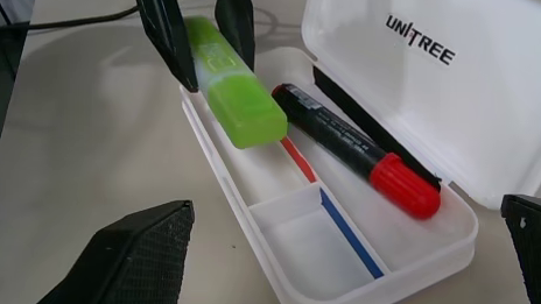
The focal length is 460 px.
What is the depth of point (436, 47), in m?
0.209
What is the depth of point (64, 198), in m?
0.230
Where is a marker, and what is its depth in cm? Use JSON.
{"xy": [385, 171], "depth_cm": 20.8}
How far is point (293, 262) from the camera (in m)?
0.192
